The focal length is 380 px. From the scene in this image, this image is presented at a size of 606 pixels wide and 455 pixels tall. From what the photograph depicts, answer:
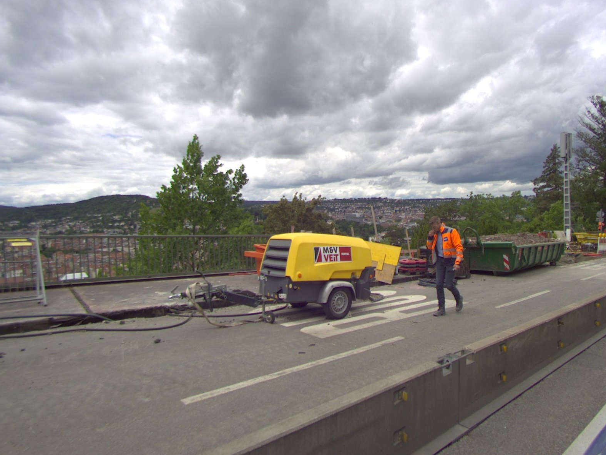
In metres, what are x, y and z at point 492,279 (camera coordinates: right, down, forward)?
(5.54, 1.45, 10.89)

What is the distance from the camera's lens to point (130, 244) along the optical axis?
29.7ft

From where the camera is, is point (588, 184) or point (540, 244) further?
point (588, 184)

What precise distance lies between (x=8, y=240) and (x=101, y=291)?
1.95 m

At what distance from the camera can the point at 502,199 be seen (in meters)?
66.3

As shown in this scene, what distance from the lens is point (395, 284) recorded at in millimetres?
9880

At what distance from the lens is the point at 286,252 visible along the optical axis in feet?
20.4

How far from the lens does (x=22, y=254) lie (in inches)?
297

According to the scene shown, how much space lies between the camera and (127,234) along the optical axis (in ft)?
30.0

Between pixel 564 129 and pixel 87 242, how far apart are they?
113 ft

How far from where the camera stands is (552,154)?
155 ft

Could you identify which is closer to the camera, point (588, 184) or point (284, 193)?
point (284, 193)

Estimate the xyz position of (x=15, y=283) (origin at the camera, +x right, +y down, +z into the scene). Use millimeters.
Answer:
(-5672, 1061, 7846)

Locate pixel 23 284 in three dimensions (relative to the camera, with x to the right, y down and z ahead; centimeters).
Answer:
(-555, 108, 788)

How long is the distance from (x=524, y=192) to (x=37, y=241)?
72.9 meters

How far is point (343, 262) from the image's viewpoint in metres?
6.51

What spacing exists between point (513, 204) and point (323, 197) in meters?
57.0

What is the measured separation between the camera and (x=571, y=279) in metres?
10.7

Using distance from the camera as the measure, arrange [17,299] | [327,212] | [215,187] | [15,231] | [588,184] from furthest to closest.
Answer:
[588,184], [327,212], [215,187], [15,231], [17,299]

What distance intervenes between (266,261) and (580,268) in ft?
42.3

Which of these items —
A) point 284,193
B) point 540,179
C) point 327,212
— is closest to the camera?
point 284,193

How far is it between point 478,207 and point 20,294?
237 ft

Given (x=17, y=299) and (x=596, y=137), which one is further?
(x=596, y=137)
